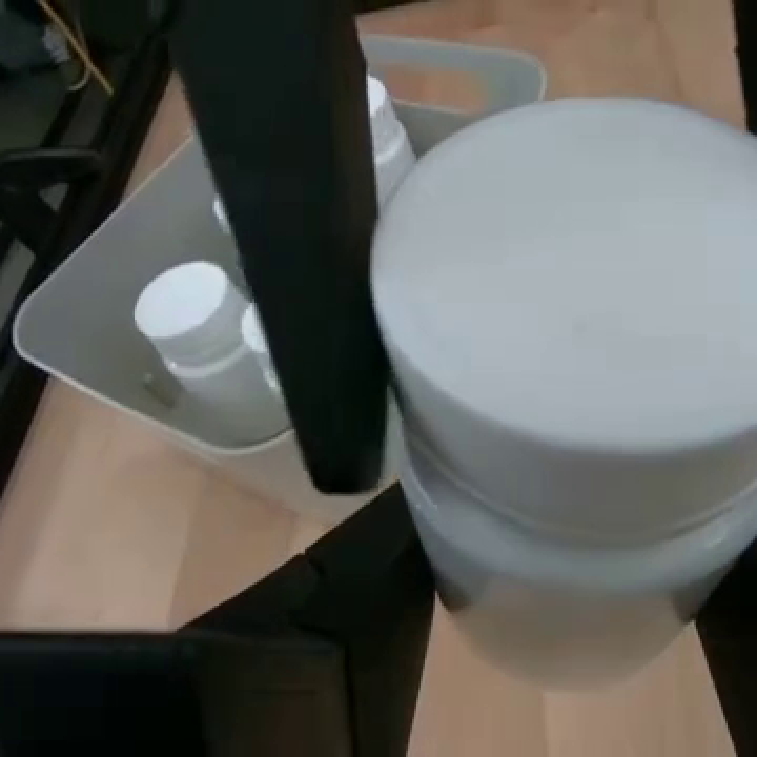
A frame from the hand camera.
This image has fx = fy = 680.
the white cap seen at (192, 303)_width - 0.034 metres
